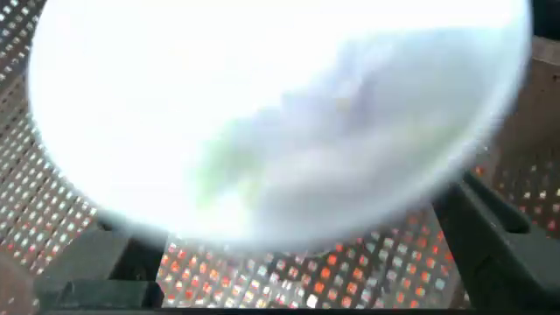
[INFO] the point at (465,254) to the point at (83,289) dist (centimeters): 10.8
[INFO] the point at (390,284) observed depth (centimeters): 20.5
[INFO] farther of the point at (15,131) and the point at (450,264): point at (15,131)
[INFO] relative depth the point at (382,253) wrt the point at (83,289) (centimeters): 14.5
[INFO] the point at (450,264) / the point at (382,253) distance (centimeters): 4.6
